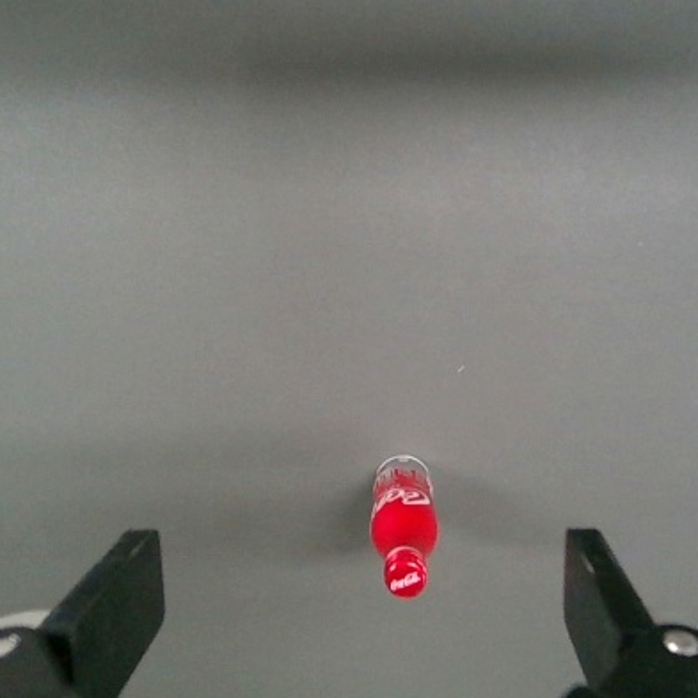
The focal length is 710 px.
**Question:** Give me the range from the camera to the grey table.
**Answer:** 62.2 cm

**Question:** Jaw opening for the small red bottle?
**Answer:** 5.4 cm

**Question:** Please determine how far apart the grey table and the small red bottle are.
**Answer:** 25.0 cm

